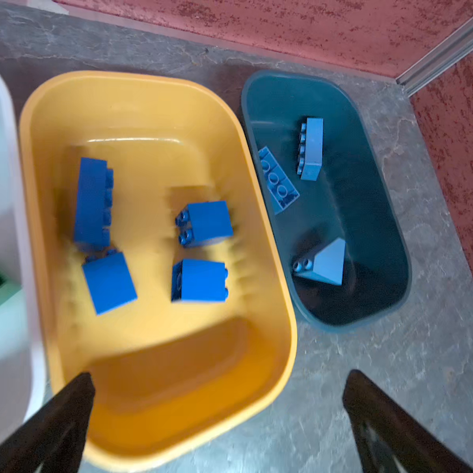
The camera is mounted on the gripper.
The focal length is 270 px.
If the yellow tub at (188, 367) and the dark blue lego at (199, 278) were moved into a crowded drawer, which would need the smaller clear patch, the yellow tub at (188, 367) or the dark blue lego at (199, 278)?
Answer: the dark blue lego
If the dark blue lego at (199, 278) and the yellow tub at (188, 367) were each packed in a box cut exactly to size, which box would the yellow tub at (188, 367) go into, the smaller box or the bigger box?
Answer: the bigger box
